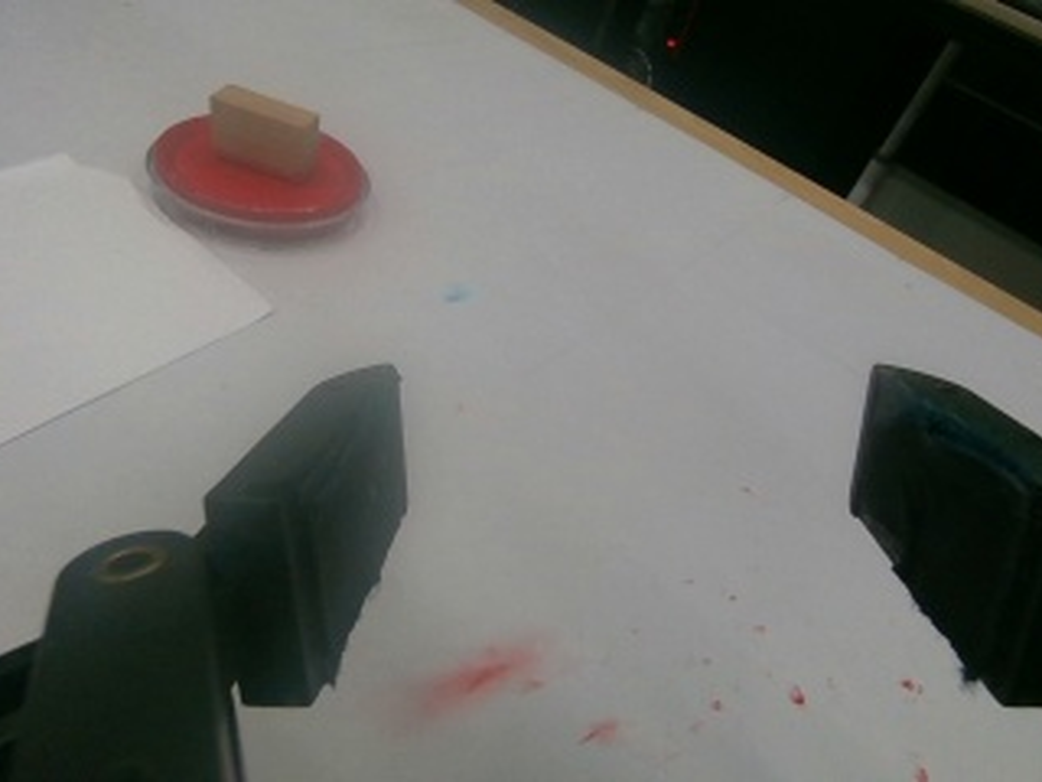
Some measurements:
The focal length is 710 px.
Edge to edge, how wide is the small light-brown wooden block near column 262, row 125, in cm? about 2.5 cm
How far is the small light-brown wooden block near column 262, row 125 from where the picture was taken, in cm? about 25.3 cm
